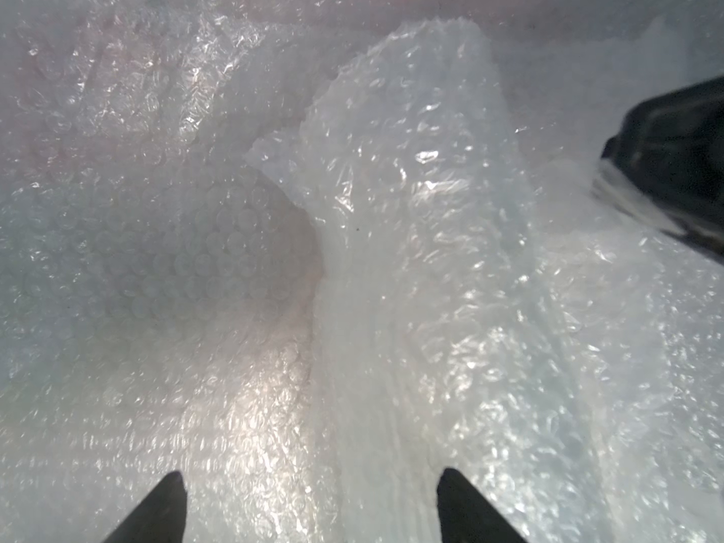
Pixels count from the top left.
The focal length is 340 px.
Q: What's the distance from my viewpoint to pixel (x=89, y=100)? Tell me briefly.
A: The estimated depth of pixel (x=89, y=100) from the camera is 0.152m.
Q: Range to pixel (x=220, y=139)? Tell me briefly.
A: From the viewpoint of this photo, pixel (x=220, y=139) is 0.161m away.
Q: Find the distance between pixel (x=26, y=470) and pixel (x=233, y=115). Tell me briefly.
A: The estimated distance from pixel (x=233, y=115) to pixel (x=26, y=470) is 0.200m.
